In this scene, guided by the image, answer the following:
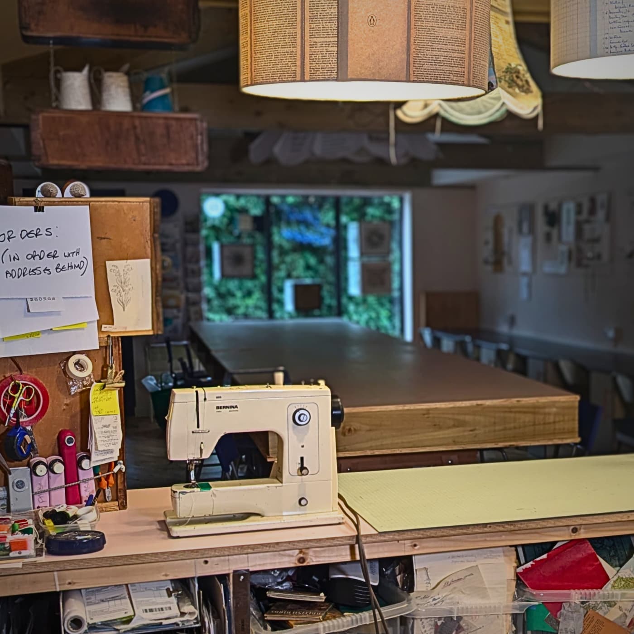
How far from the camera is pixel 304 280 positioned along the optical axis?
9461mm

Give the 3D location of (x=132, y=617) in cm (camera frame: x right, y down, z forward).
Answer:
(-37, 61, 177)

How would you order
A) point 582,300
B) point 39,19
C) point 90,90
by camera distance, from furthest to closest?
point 582,300 > point 90,90 > point 39,19

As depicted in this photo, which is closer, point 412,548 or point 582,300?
point 412,548

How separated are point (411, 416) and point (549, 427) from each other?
18.1 inches

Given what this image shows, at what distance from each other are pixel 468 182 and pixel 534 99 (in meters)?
6.63

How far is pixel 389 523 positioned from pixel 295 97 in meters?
1.00

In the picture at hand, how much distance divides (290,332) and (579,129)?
2374mm

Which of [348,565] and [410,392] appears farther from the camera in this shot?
[410,392]

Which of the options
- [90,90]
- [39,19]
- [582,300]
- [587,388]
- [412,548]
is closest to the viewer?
[412,548]

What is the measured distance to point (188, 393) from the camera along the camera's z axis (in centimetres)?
188

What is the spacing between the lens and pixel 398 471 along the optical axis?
2.36 metres

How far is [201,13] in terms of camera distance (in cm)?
495

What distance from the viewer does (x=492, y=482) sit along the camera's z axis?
7.37ft

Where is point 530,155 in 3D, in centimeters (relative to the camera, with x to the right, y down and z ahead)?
(191, -144, 784)

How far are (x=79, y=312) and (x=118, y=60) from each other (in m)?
2.19

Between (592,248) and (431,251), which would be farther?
(431,251)

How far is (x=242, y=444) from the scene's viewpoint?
2.54 meters

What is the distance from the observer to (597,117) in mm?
5680

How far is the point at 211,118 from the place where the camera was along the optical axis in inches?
206

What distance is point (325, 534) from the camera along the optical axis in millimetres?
1884

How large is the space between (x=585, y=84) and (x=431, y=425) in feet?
11.7

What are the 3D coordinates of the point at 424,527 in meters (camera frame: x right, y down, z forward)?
(0.23, 0.45, 1.90)
